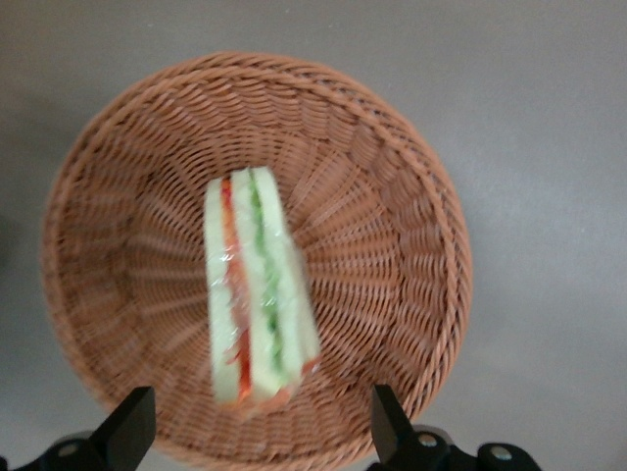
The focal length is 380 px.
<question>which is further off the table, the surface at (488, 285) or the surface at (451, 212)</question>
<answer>the surface at (451, 212)</answer>
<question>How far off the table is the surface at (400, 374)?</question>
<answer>4.0cm</answer>
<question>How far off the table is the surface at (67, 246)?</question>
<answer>4.6cm</answer>
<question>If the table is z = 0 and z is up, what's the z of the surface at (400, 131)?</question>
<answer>5.5cm</answer>
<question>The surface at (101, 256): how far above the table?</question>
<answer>2.6cm</answer>
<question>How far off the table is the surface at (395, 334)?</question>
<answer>1.9cm</answer>
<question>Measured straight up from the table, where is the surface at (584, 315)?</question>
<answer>0.0cm</answer>
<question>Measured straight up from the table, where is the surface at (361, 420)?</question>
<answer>4.4cm</answer>
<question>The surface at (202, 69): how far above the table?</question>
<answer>5.6cm</answer>
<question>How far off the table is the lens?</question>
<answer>29.2cm</answer>
